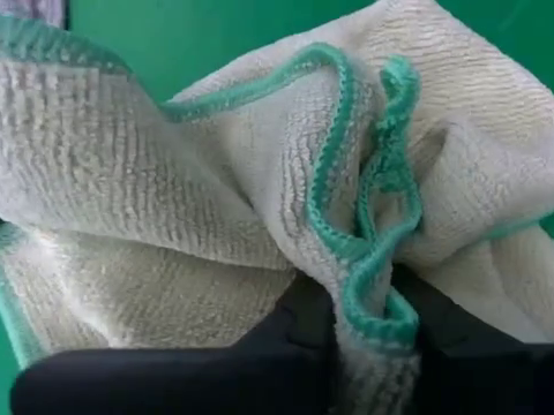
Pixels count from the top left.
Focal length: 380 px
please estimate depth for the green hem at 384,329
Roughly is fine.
~3 inches

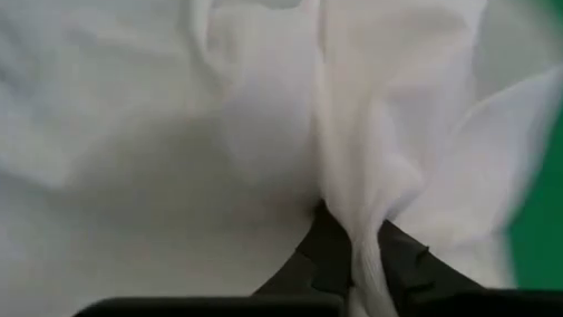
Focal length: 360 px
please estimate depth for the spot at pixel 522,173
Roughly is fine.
~5 inches

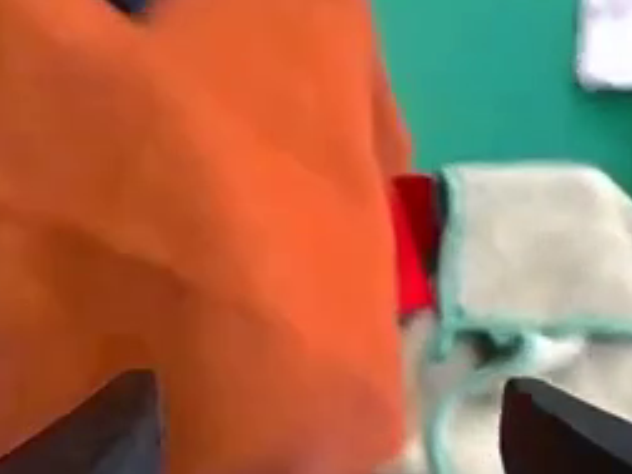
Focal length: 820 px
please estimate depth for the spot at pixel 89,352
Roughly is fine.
~5 inches

